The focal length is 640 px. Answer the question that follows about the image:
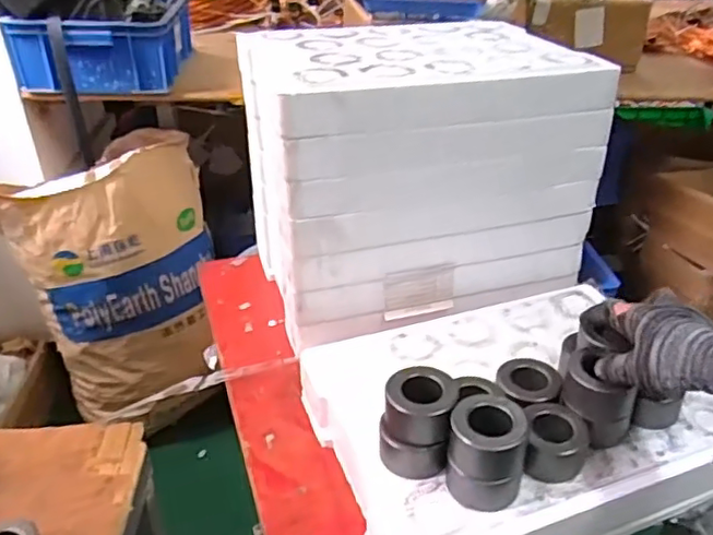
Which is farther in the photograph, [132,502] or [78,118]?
[78,118]

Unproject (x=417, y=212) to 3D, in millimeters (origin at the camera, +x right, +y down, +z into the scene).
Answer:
(69, -61, 710)

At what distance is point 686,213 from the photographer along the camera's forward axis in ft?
5.031

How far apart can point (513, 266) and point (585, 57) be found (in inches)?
10.06

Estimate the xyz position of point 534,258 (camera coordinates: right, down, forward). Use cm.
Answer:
(22.2, -1.2, 78.3)

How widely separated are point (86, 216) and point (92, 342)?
283 millimetres

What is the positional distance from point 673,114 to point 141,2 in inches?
79.43

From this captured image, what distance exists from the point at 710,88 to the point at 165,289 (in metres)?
1.361

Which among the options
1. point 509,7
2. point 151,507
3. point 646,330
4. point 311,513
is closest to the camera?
point 646,330

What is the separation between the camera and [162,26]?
1305mm

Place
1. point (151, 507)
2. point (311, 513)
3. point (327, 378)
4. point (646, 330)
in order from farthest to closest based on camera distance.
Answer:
point (151, 507) → point (327, 378) → point (311, 513) → point (646, 330)

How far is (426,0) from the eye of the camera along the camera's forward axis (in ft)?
3.986

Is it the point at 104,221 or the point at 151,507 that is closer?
the point at 151,507

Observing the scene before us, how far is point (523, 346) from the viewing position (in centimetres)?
68.7

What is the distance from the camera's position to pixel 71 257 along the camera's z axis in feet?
4.326

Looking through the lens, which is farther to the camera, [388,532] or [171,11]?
[171,11]

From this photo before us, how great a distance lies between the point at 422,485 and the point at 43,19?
115.8cm

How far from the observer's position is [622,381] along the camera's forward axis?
0.514 m

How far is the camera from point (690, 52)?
1713 mm

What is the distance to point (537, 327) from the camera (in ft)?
2.377

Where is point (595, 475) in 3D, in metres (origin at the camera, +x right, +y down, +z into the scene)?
(0.206, 0.179, 0.541)

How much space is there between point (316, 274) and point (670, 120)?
7.382ft

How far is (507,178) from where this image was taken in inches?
28.49
